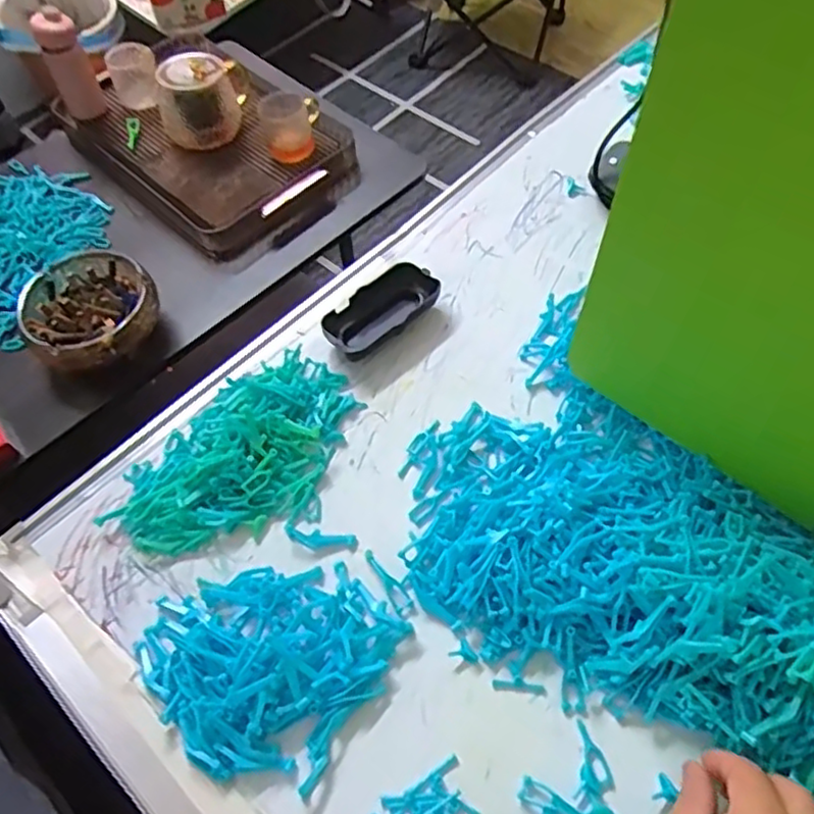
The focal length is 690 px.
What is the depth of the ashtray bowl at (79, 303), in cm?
75.1
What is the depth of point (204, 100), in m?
0.831
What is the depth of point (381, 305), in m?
0.598
